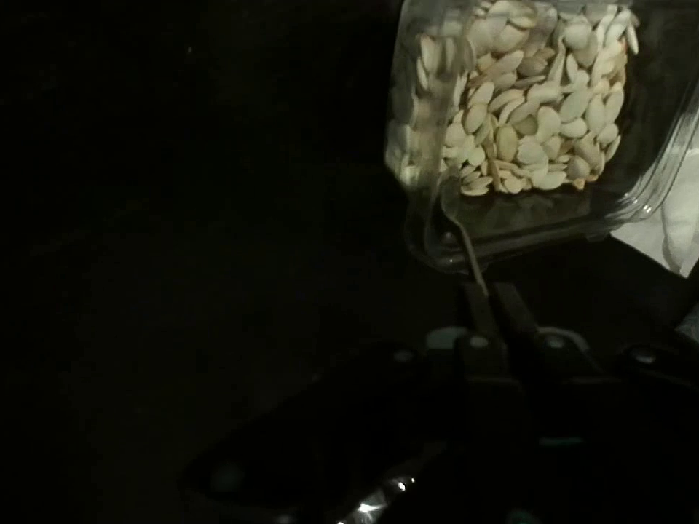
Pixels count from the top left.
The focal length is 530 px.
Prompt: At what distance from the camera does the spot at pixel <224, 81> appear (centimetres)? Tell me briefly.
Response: The spot at pixel <224, 81> sits 23.6 centimetres from the camera.

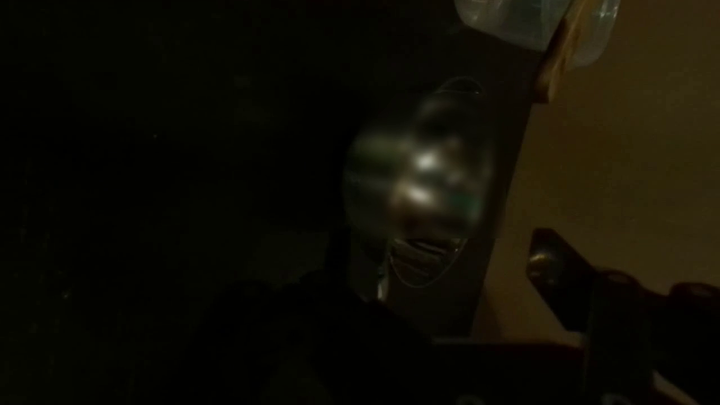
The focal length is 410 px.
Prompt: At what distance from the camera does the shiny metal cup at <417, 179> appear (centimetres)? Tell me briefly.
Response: The shiny metal cup at <417, 179> sits 23.4 centimetres from the camera.

